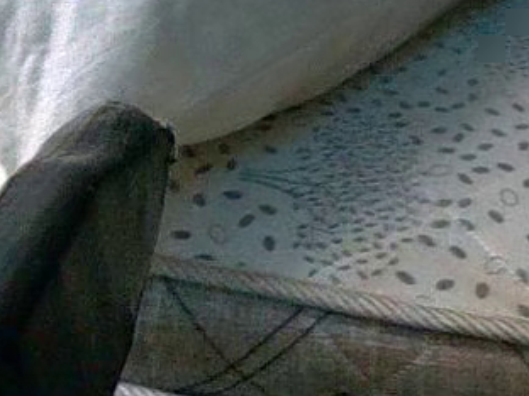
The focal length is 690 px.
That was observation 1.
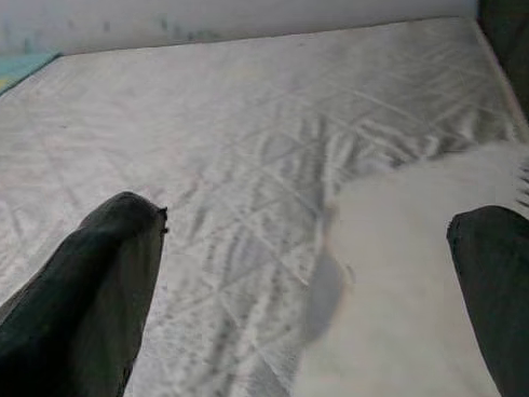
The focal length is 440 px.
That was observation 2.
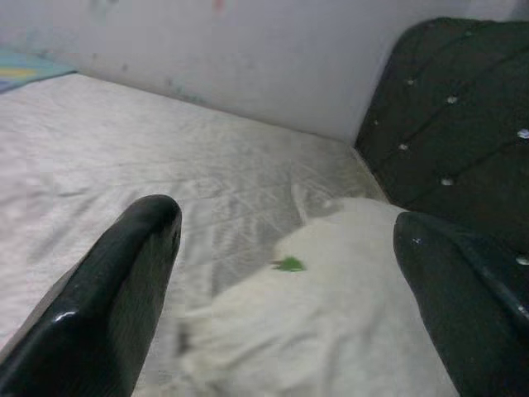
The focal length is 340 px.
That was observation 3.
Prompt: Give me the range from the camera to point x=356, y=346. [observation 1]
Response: 299mm

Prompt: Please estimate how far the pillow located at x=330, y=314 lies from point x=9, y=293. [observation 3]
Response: 440mm

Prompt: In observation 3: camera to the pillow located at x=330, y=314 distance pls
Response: 393mm

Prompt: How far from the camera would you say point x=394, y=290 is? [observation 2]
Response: 306mm

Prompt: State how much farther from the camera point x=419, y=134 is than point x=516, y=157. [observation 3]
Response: 342mm

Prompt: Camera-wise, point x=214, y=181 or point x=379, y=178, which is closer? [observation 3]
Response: Point x=214, y=181

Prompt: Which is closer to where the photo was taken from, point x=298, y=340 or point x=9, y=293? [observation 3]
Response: Point x=298, y=340

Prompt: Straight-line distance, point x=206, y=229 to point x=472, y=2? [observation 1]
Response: 254mm

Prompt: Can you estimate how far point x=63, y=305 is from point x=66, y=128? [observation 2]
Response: 1022mm

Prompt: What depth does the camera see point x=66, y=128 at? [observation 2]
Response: 981mm

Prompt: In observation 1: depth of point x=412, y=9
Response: 355mm

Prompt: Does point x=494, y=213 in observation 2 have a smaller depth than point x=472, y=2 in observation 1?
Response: Yes

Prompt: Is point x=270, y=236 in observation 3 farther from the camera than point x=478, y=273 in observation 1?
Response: Yes

